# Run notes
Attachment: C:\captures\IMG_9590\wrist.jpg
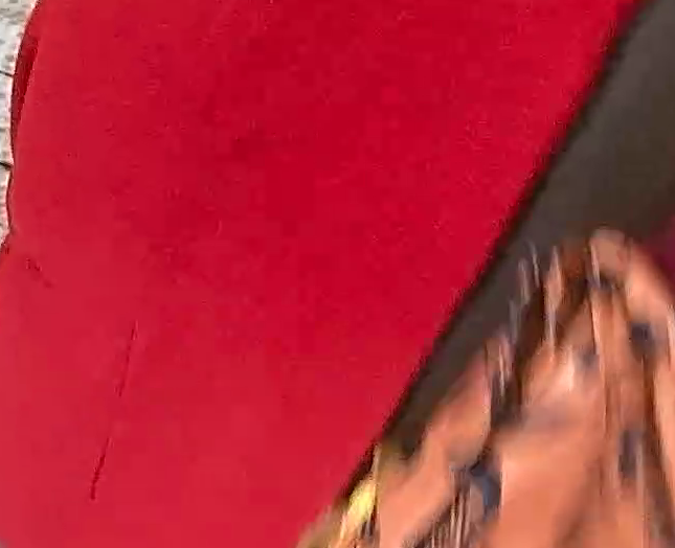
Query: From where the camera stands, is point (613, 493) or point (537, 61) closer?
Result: Point (613, 493)
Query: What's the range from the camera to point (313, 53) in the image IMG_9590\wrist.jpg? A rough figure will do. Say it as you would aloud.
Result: Four hundred thirty-seven millimetres
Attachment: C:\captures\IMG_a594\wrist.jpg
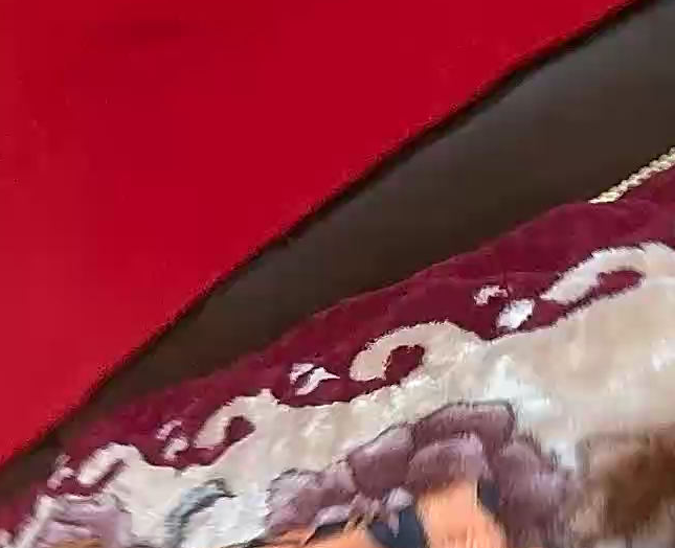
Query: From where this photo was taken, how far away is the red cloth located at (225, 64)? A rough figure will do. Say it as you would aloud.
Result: Four hundred forty-six millimetres
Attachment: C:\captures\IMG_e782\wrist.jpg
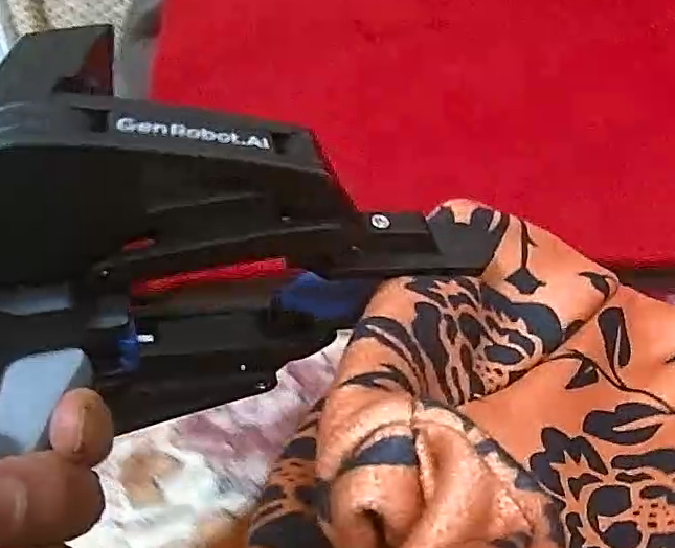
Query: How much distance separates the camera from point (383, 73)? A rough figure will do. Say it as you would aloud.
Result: Six hundred fifty-one millimetres
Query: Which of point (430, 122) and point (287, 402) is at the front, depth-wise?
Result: Point (287, 402)
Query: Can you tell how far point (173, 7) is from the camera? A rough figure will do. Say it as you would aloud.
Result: Eight hundred twenty-seven millimetres
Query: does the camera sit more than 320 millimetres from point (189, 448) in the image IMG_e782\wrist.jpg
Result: Yes
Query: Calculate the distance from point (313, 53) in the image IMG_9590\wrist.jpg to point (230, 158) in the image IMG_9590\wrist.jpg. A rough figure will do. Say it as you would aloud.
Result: One hundred nine millimetres
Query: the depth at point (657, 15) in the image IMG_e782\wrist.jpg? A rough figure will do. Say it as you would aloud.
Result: Four hundred ninety-two millimetres
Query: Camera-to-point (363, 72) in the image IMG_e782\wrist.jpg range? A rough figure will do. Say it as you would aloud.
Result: Six hundred sixty-six millimetres
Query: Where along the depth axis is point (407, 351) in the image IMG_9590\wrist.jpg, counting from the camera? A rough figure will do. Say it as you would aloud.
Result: Four hundred fifty-nine millimetres
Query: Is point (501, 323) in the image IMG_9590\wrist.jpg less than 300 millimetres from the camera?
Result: No
